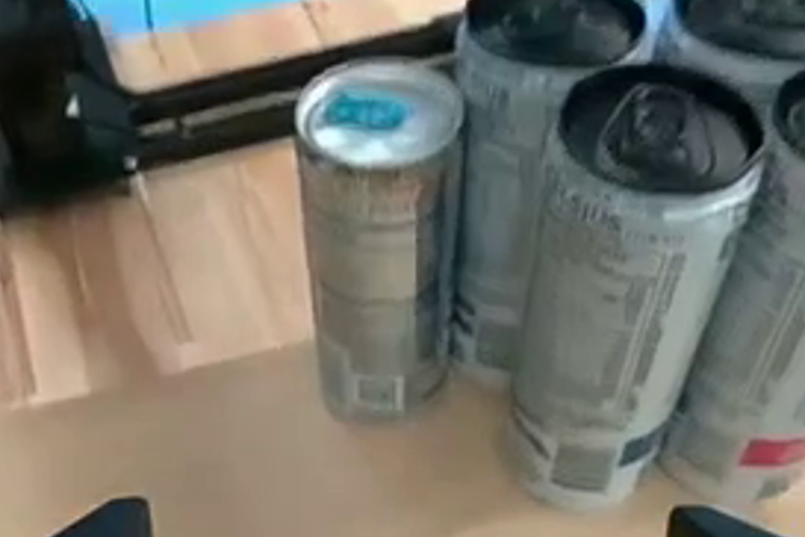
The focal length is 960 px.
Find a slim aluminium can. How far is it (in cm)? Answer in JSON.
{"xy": [378, 110], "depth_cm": 29.4}
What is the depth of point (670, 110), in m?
0.25
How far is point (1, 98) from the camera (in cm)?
65.2
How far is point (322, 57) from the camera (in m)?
0.78
